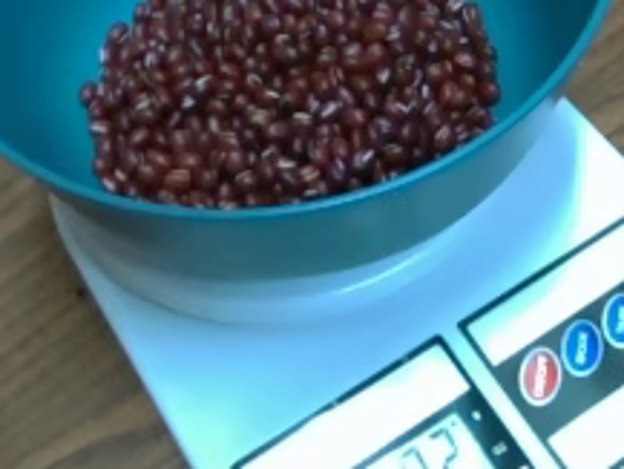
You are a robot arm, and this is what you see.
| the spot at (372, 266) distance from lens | 8.9 in. |
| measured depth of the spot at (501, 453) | 9.4 in. |
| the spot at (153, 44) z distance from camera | 11.0 in. |
